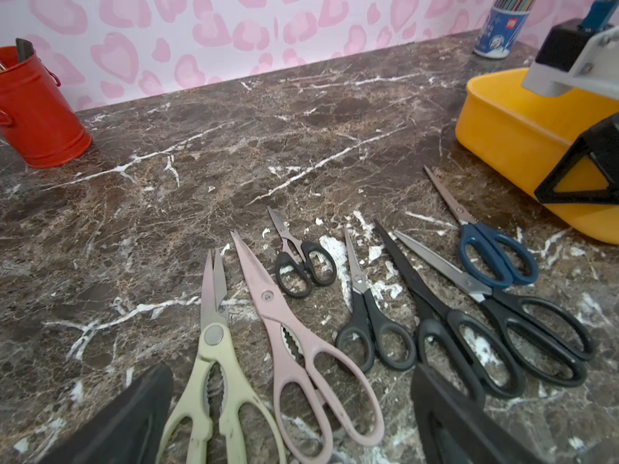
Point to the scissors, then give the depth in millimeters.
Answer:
(363, 305), 234 millimeters

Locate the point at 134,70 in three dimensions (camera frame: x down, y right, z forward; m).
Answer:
(-0.286, -0.331, 0.464)

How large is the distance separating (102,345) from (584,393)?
38.0 centimetres

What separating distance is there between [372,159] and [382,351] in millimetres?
240

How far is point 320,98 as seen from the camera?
0.467 metres

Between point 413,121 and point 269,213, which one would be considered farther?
point 413,121

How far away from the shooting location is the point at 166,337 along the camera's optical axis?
216mm

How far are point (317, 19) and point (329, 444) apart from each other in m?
0.659

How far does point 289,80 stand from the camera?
0.509 m

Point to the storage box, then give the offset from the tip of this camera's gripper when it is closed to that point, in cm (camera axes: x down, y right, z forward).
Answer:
(510, 121), offset (-16.3, 22.4, 20.3)

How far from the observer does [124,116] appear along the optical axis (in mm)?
428

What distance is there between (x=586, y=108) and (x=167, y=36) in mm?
646

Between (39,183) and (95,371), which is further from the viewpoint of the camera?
(39,183)

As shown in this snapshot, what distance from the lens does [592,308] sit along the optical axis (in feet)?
0.818

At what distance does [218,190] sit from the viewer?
12.75 inches

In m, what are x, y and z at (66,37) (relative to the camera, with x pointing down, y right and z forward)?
(-0.302, -0.402, 0.397)

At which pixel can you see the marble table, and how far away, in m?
(168,181), 0.331 m

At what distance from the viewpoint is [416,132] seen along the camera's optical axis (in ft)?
1.325

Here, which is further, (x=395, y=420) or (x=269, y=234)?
(x=269, y=234)

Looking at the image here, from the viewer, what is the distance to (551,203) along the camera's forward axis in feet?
0.935
